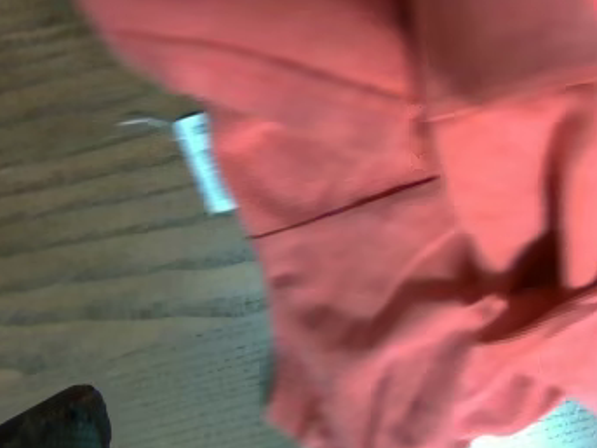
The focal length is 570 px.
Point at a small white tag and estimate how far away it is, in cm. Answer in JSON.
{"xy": [190, 126], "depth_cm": 17.8}
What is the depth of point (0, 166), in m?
0.18
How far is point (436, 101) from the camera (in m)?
0.15
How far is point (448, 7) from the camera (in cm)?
14.0
